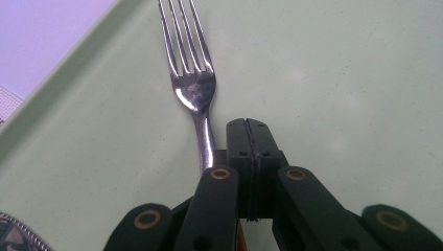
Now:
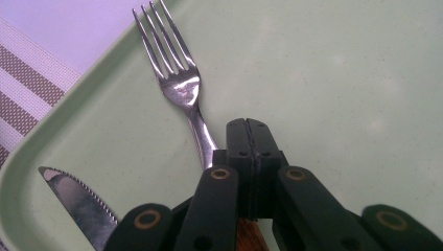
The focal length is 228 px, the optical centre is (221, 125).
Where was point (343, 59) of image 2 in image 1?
[304, 73]
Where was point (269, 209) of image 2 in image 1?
on the gripper
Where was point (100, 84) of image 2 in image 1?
[45, 115]
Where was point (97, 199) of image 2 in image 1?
[42, 244]
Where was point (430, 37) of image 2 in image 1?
[392, 46]
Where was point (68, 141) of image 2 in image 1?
[10, 180]
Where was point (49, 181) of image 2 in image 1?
out of view
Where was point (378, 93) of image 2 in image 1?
[341, 109]
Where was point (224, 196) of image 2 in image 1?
on the gripper
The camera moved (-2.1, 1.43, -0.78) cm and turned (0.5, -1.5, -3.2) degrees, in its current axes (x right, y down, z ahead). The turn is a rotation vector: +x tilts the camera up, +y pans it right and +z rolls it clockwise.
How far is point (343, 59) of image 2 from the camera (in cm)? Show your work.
Same point in image 1: (304, 73)
Lens distortion: small
Without the rotation = (304, 73) rotated by (-0.5, 1.5, 3.2) degrees = (313, 79)
Shift in x = 313 - 343 = -30 px
Pixels from centre = 313 - 221 = 92 px
Depth = (focal length · move right - pixels from centre · move ahead) / shift = (228 · (-2.1) - 92 · (-0.78)) / (-30) = (-478.8 - (-71.76)) / (-30) = -407.04 / (-30) = 13.6 cm
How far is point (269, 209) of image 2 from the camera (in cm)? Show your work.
Same point in image 1: it moves with the camera, so can't triangulate
Estimated depth ≈ 7.7 cm
